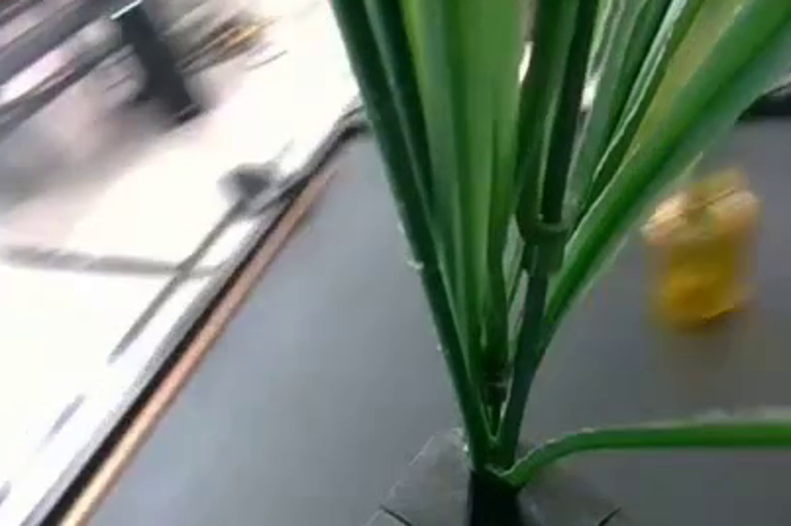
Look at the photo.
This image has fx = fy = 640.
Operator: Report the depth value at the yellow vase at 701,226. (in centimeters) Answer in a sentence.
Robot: The yellow vase at 701,226 has a depth from the camera of 40.8 centimeters.
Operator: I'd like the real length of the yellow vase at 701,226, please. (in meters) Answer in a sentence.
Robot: The maximum extent of the yellow vase at 701,226 is roughly 0.097 meters.
